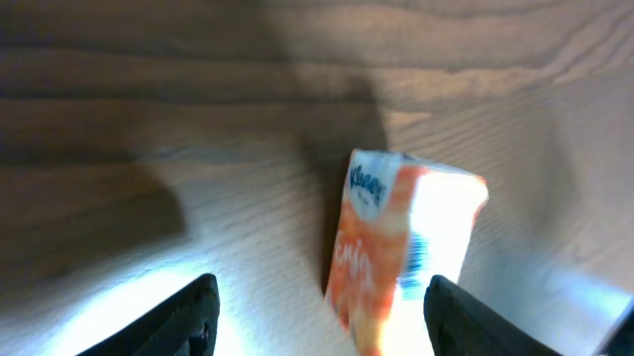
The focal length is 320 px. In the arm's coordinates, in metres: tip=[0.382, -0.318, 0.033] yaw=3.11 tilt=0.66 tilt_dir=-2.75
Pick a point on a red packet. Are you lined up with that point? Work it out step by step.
Red packet: at (412, 201)
Where the gripper would land if it went straight down: (259, 246)
Offset right in the picture: about 0.028 m
Offset up in the picture: about 0.026 m
Picture right, in the arm's axes = (cos(yaw), sin(yaw)) = (cos(3.11), sin(3.11)) = (-1.000, 0.032)
Picture up, in the arm's axes = (-sin(yaw), cos(yaw)) = (-0.032, -1.000)
Move = offset right * picture right + offset up * picture up = 0.028 * (-1.000, 0.032) + 0.026 * (-0.032, -1.000) = (-0.029, -0.025) m
Target = tip + move = (0.382, -0.318) + (-0.029, -0.025) = (0.353, -0.343) m
Distance to move = sqrt((-0.029)^2 + (-0.025)^2) = 0.038 m
Lined up (within 0.02 m)? 0.038 >= 0.02, so no
